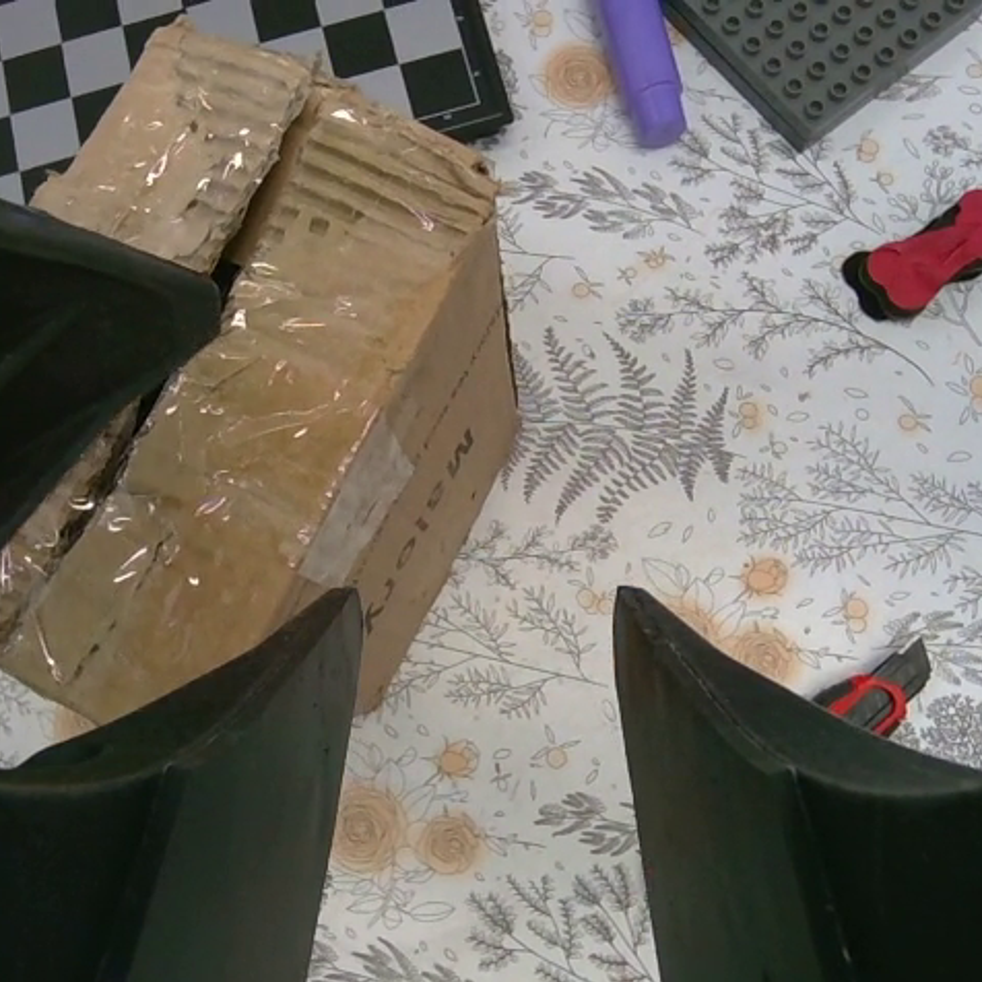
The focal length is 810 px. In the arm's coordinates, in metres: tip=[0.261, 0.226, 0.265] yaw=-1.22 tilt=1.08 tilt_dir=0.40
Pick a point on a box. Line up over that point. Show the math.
Box: pixel (324, 448)
Where the gripper would land: (536, 649)
Gap right in the image ≈ -0.042 m
Gap up in the image ≈ 0.041 m
Image right, in the arm's axes = (cos(yaw), sin(yaw)) = (cos(-1.22), sin(-1.22)) = (0.344, -0.939)
Image up, in the arm's axes = (-sin(yaw), cos(yaw)) = (0.939, 0.344)
Move = gap right · image right + gap up · image up = -0.042 · (0.344, -0.939) + 0.041 · (0.939, 0.344) = (0.024, 0.054) m
New position = tip + move = (0.261, 0.226) + (0.024, 0.054) = (0.285, 0.280) m
Distance to move = √(0.024² + 0.054²) = 0.059 m
Lined up to begin with (within 0.02 m)? 0.059 ≥ 0.02, so no
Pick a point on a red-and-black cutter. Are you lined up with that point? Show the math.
Red-and-black cutter: pixel (898, 277)
Where the gripper would land: (536, 649)
Gap right in the image ≈ 0.180 m
Gap up in the image ≈ 0.179 m
Image right, in the arm's axes = (cos(yaw), sin(yaw)) = (cos(-1.22), sin(-1.22)) = (0.344, -0.939)
Image up, in the arm's axes = (-sin(yaw), cos(yaw)) = (0.939, 0.344)
Move = gap right · image right + gap up · image up = 0.180 · (0.344, -0.939) + 0.179 · (0.939, 0.344) = (0.230, -0.107) m
New position = tip + move = (0.261, 0.226) + (0.230, -0.107) = (0.491, 0.119) m
Distance to move = √(0.230² + (-0.107)²) = 0.254 m
Lined up (within 0.02 m)? 0.254 ≥ 0.02, so no
